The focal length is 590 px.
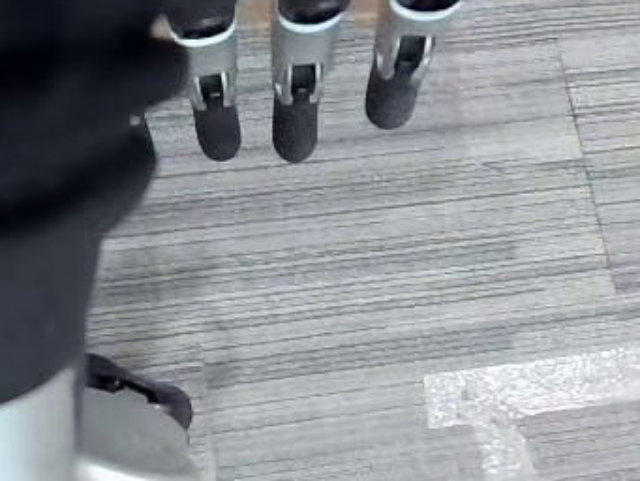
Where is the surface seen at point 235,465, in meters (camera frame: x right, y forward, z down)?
(-0.076, 0.526, 0.203)

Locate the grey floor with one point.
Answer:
(612,218)

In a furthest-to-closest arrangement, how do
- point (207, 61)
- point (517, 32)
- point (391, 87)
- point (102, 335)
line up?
point (517, 32), point (102, 335), point (391, 87), point (207, 61)

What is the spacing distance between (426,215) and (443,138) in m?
0.081

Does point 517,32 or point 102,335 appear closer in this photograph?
point 102,335

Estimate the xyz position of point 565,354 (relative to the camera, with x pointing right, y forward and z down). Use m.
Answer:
(0.222, 0.605, 0.106)

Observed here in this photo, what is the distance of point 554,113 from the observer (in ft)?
2.154

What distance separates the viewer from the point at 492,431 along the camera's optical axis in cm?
57.7

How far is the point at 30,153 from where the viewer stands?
2.30 inches

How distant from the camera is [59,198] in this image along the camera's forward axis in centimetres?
6.5

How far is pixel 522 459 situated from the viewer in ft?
1.893

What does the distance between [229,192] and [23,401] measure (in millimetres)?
492

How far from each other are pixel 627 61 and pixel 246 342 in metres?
0.486

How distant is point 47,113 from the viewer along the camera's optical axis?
57mm

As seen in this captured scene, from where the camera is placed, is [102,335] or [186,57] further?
[102,335]

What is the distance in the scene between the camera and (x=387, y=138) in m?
0.615

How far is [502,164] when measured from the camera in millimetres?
636

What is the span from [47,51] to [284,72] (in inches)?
5.38
